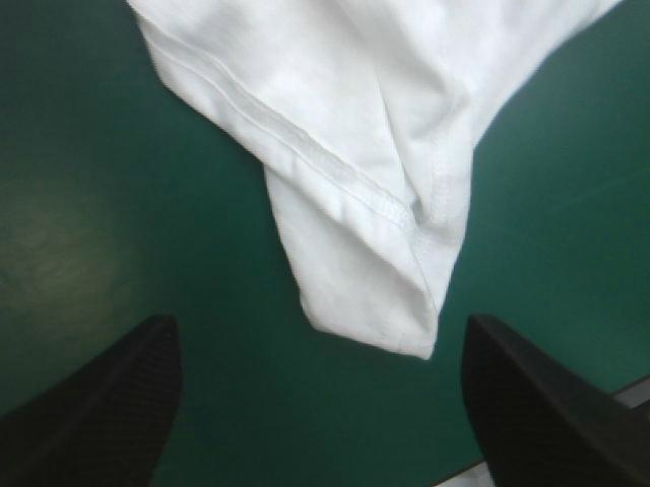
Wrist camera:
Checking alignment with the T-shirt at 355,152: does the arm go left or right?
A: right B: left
A
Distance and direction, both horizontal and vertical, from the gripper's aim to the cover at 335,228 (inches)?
right by 0.2 in and up by 0.1 in
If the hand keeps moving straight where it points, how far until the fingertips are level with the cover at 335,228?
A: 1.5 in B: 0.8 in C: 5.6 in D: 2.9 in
D
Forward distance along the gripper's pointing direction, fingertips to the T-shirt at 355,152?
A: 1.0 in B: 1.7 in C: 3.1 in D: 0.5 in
C
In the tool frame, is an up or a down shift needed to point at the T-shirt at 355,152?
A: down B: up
B
